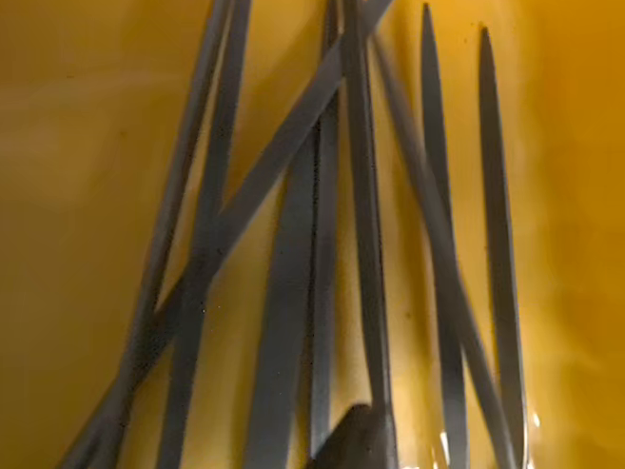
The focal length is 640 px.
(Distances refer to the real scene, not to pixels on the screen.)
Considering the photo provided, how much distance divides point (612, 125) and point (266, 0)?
0.235 feet

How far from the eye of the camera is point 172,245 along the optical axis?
0.130 m

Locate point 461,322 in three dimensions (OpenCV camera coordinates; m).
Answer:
(0.032, 0.018, 0.141)

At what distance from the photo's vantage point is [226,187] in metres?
0.130

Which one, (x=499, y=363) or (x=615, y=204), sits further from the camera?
(x=499, y=363)

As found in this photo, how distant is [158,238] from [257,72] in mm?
32

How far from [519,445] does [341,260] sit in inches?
2.21

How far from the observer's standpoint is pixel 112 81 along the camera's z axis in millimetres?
126

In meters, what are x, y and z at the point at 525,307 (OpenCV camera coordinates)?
(0.047, 0.016, 0.145)

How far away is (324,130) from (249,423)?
5.1 cm

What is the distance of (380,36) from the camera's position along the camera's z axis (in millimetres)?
133

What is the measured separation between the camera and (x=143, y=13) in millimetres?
125

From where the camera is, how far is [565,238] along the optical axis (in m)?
0.136

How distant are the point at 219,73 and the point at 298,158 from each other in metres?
0.021

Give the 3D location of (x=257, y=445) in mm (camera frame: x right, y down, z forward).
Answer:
(-7, 35, 137)

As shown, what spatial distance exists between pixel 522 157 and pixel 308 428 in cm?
6.7

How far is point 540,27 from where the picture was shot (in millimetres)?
132

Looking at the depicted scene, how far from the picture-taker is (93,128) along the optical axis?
0.414ft

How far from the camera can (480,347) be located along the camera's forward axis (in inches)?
5.51
